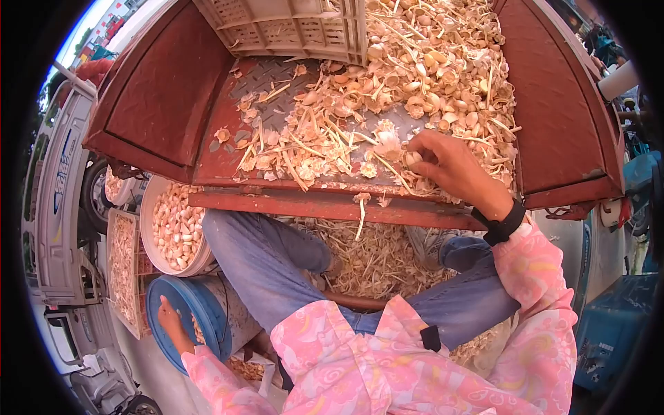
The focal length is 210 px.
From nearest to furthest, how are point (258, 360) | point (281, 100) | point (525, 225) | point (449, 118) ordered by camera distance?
point (525, 225) < point (449, 118) < point (281, 100) < point (258, 360)

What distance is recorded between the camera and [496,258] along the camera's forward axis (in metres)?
0.248

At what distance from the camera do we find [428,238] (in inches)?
26.56

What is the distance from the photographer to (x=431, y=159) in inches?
11.26

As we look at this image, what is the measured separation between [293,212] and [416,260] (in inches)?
19.21

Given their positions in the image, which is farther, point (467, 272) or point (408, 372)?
point (467, 272)

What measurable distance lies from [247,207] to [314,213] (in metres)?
0.110

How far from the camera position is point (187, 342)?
27.4 centimetres

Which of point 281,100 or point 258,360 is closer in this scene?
point 281,100

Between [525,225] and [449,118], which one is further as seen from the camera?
[449,118]

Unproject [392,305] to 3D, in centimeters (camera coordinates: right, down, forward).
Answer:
(9.5, 17.6, 36.9)

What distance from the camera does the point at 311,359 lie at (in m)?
0.283

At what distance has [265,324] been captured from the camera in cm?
36.2

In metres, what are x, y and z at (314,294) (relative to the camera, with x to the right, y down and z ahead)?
(-0.053, 0.156, 0.388)

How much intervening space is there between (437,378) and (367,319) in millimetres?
204

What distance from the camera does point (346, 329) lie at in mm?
319

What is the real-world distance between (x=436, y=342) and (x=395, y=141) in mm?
331

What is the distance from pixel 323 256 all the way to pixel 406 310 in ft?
0.968

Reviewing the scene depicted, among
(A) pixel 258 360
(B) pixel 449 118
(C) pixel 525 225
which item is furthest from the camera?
(A) pixel 258 360

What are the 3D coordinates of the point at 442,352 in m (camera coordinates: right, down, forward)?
(0.188, 0.259, 0.299)

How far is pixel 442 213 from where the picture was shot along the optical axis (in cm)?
32.0

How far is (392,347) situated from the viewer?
264 mm

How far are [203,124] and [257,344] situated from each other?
2.369ft
